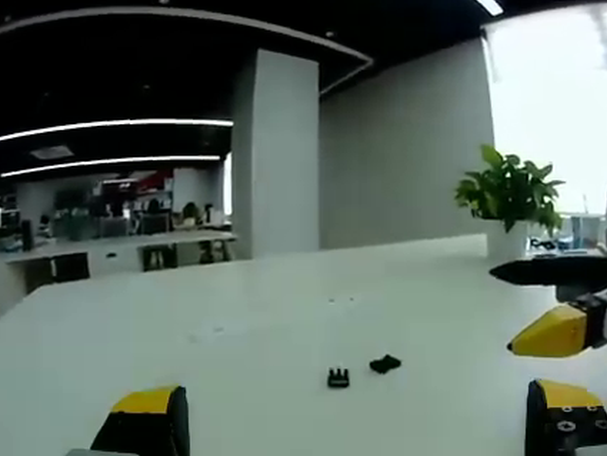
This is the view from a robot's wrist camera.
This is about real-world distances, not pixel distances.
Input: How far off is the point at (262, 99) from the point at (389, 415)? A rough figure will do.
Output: Approximately 2.92 metres
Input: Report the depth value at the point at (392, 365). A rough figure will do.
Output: Approximately 0.26 metres
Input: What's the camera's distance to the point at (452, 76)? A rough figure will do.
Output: Approximately 2.43 metres
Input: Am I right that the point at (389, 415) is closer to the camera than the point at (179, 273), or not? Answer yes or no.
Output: Yes
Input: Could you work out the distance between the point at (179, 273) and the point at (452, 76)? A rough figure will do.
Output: Approximately 2.91 metres
